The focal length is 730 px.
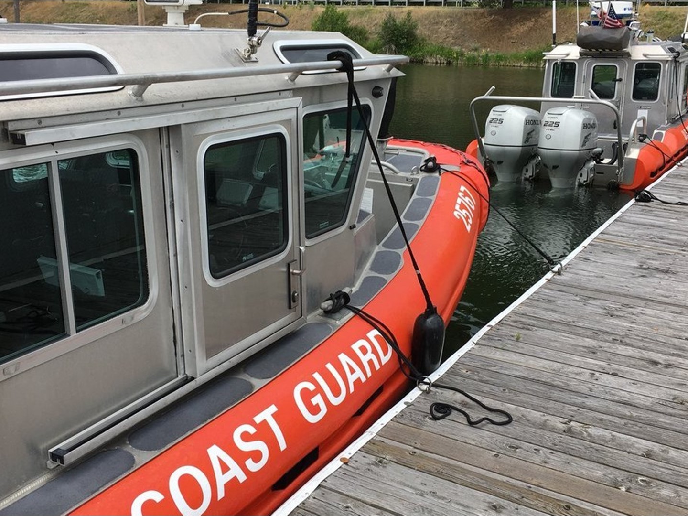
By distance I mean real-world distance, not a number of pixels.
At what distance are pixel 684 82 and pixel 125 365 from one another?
1476 cm

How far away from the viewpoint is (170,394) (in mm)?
3249

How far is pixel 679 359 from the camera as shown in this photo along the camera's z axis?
5069 mm

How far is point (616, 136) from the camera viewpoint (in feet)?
42.8

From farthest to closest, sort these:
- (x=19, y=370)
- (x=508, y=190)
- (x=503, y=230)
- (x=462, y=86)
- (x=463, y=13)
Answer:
1. (x=463, y=13)
2. (x=462, y=86)
3. (x=508, y=190)
4. (x=503, y=230)
5. (x=19, y=370)

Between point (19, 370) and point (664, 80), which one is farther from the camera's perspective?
point (664, 80)

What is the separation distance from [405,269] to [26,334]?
9.71 ft

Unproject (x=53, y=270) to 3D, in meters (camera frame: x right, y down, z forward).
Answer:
(-1.10, 0.05, 2.73)

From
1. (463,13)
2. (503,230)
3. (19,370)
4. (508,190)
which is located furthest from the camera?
(463,13)

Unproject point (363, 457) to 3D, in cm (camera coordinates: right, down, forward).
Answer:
(10, 103, 379)

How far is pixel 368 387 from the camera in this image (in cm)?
422

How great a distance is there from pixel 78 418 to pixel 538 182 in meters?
11.1

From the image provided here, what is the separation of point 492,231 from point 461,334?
133 inches

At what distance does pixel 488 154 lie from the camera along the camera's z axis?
491 inches

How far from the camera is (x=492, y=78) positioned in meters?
28.5

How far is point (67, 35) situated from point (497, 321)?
3.75 m

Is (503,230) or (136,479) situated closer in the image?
(136,479)

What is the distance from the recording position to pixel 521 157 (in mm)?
12300

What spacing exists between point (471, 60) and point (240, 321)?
1315 inches

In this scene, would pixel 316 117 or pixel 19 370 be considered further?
pixel 316 117

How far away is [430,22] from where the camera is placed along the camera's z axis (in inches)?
1615

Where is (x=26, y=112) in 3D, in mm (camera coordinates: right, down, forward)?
(-1096, -500, 2495)

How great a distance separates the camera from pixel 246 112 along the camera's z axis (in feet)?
11.2
